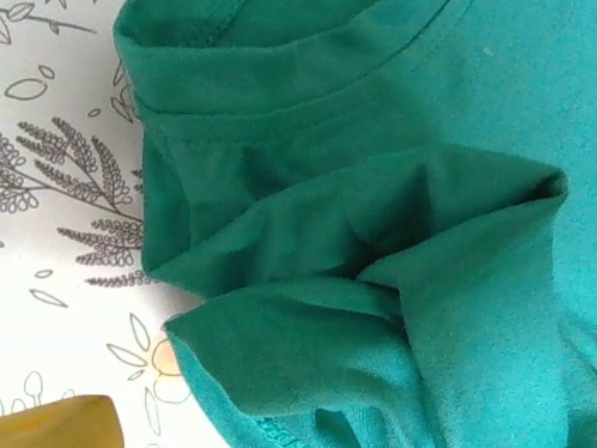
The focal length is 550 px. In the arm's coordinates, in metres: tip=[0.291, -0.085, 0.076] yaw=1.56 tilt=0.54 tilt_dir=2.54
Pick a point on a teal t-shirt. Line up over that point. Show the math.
Teal t-shirt: pixel (483, 130)
Going straight down, the gripper lands at: (353, 378)
Error right in the picture: about 0.050 m
Error up in the picture: about 0.059 m
Picture right, in the arm's axes = (cos(yaw), sin(yaw)) = (cos(1.56), sin(1.56)) = (0.011, 1.000)
Picture up, in the arm's axes = (-sin(yaw), cos(yaw)) = (-1.000, 0.011)
Move = error right * picture right + error up * picture up = 0.050 * (0.011, 1.000) + 0.059 * (-1.000, 0.011) = (-0.058, 0.051) m
Goal = tip + move = (0.291, -0.085) + (-0.058, 0.051) = (0.233, -0.034) m
Distance to move = sqrt((-0.058)^2 + 0.051^2) = 0.077 m
Lined up before moving (within 0.02 m)? 0.077 >= 0.02, so no
